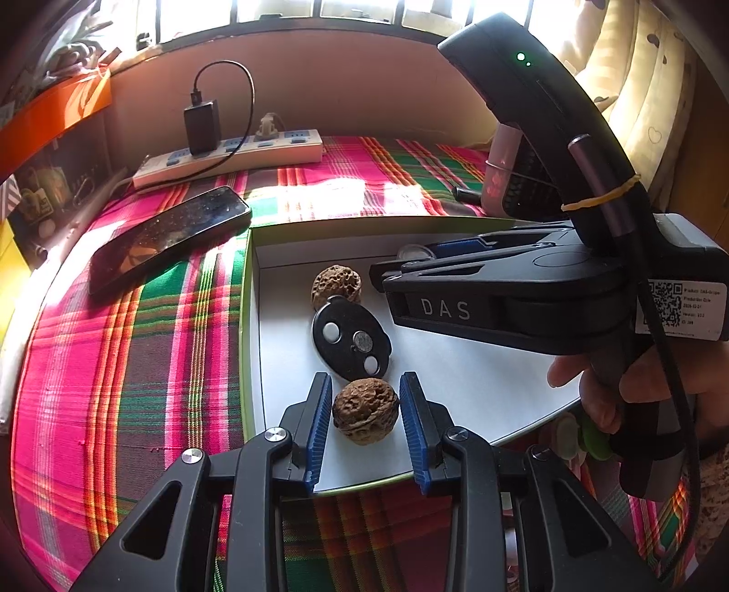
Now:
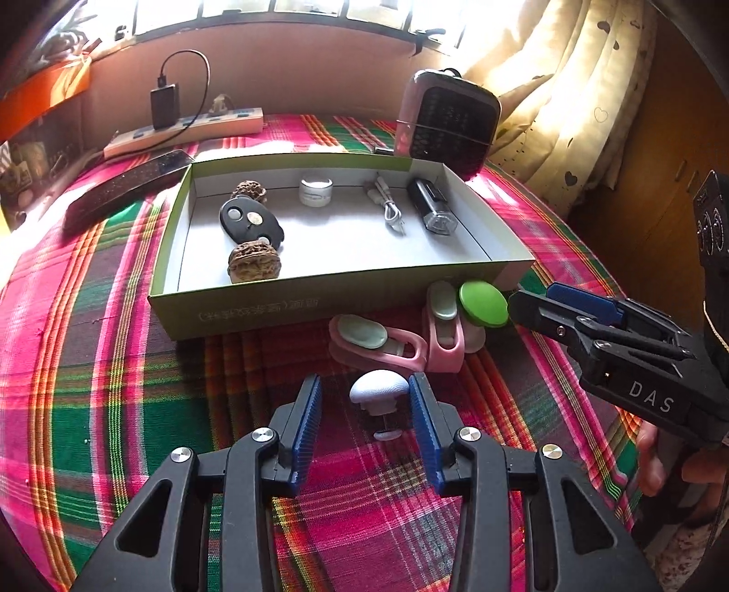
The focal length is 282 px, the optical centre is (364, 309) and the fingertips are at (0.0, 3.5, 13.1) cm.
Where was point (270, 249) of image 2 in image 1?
[387, 392]
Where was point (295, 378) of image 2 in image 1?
[424, 532]
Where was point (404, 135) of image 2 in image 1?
[493, 180]
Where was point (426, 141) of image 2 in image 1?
[520, 191]
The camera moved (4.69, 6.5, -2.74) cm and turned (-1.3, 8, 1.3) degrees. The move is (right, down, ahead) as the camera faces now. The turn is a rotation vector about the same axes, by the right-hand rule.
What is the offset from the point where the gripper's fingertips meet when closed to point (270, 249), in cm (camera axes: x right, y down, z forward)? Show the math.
Match in image 1: (387, 392)
Lens distortion: small
Without the rotation = (387, 392) rotated by (1.3, -8, -1.3) degrees = (349, 385)
Disparity in y = 385 − 249 = 136 px
Pixels from centre = 385 − 309 = 76 px
Depth = (focal length × move down − pixels from centre × move ahead) / disparity = (282 × 6.5 − 76 × (-2.74)) / 136 = (1833 − (-208.24)) / 136 = 2041.24 / 136 = 15.0 cm
Right of the camera ≈ -5.3 cm
Down from the camera ≈ -3.4 cm
From the fingertips = (right, down, depth) − fingertips = (-5.3, -3.4, 15.0) − (0.0, 3.5, 13.1) = (-5.3, -6.9, 1.9) cm
Between the fingers? no
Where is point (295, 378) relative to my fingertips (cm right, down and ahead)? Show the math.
Match in image 1: (424, 532)
Lens distortion: too large to triangulate
Depth by eye ≈ 12.7 cm
Right of the camera = (x − centre x) × depth / focal length = (295 − 364) × 12.7 / 282 = -3.1 cm
Down from the camera = (y − centre y) × depth / focal length = (378 − 309) × 12.7 / 282 = 3.1 cm
From the fingertips = (right, down, depth) − fingertips = (-3.1, 3.1, 12.7) − (0.0, 3.5, 13.1) = (-3.1, -0.4, -0.4) cm
Between the fingers? maybe
